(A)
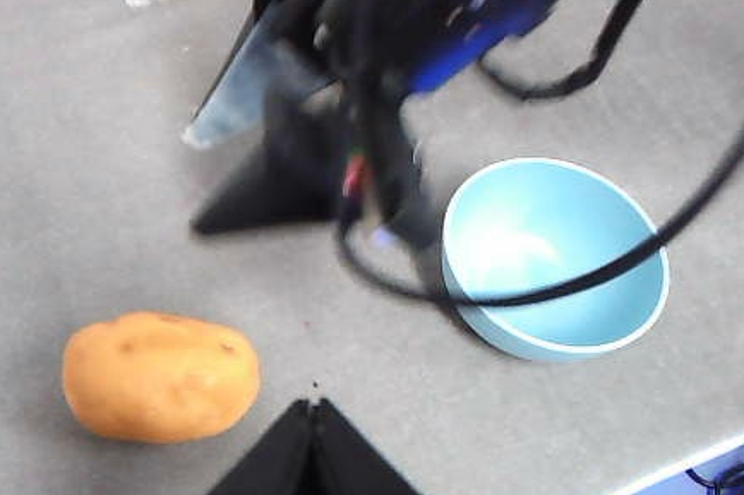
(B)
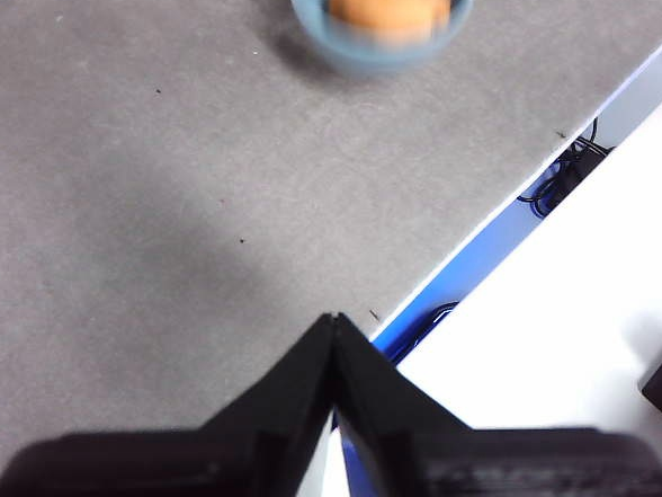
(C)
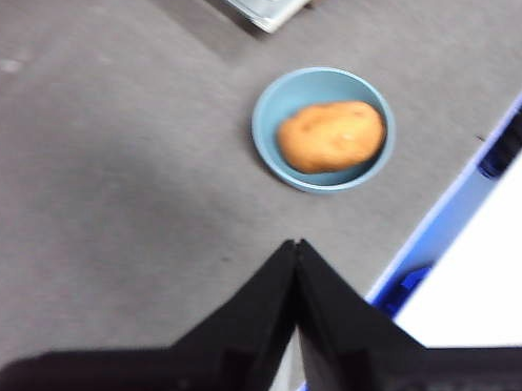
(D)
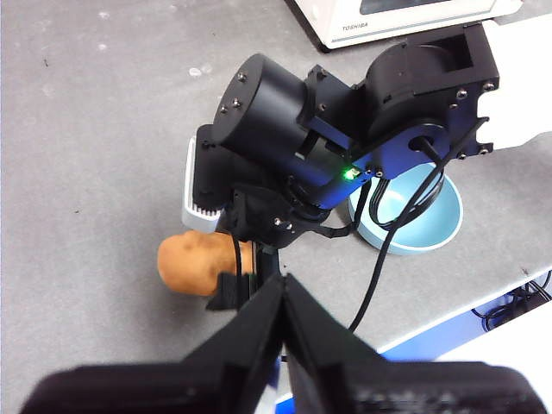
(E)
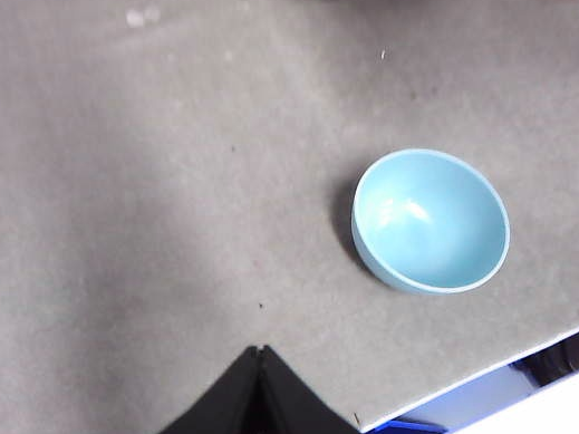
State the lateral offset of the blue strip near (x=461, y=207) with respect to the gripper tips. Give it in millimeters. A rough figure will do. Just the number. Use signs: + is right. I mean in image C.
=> +152
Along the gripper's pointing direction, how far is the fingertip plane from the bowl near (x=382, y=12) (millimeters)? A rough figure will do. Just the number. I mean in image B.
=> 297
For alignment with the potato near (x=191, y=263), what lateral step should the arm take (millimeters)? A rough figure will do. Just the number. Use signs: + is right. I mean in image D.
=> -82
